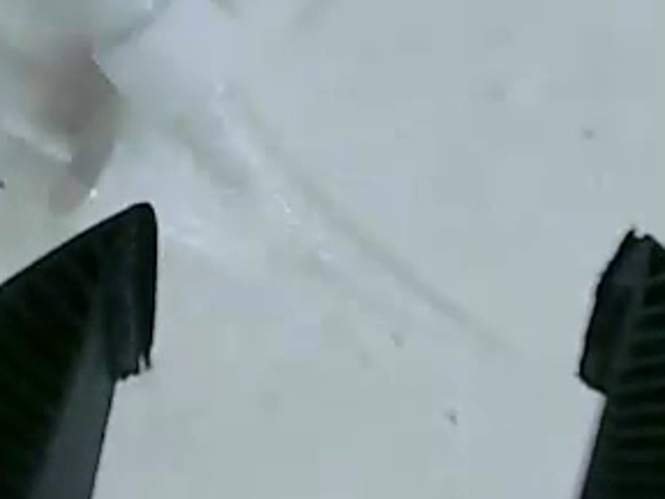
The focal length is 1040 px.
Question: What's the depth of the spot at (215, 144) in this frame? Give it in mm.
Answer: 198

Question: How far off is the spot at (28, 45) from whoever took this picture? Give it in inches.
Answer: 7.2

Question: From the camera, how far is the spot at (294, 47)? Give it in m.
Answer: 0.193

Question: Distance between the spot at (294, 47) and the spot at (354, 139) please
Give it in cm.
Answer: 2.2

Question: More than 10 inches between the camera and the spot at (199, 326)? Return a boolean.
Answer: False

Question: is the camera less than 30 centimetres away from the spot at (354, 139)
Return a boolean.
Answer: True

